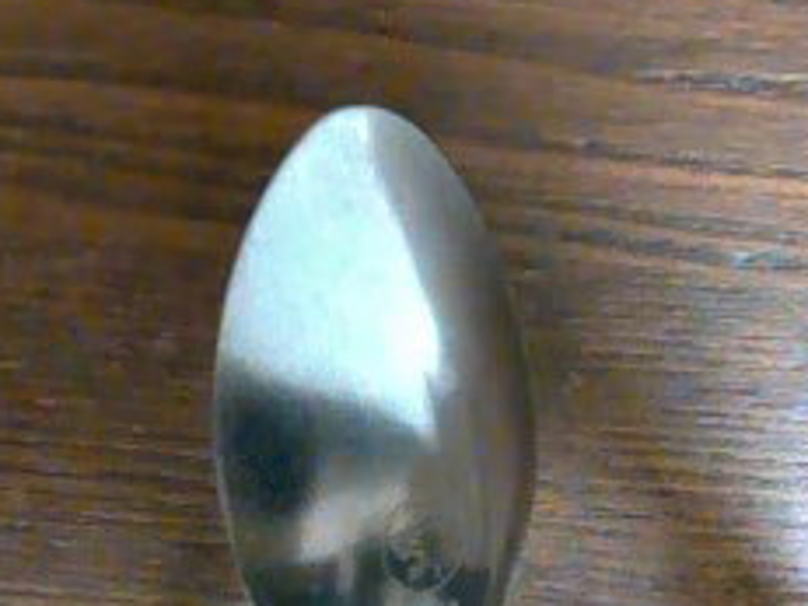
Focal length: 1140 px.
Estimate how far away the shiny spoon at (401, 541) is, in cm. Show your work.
Physical size ≈ 2.3 cm
Edges: (237, 553), (523, 533)
Apparent size = √((523 − 237)² + (553 − 533)²) = 287 px
Distance from the camera = focal length × physical size ÷ apparent size = 1140 × 2.3 ÷ 287 = 9.1 cm
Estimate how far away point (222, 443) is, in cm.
8.6
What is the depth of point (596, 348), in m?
0.089
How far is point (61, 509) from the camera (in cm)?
9.2
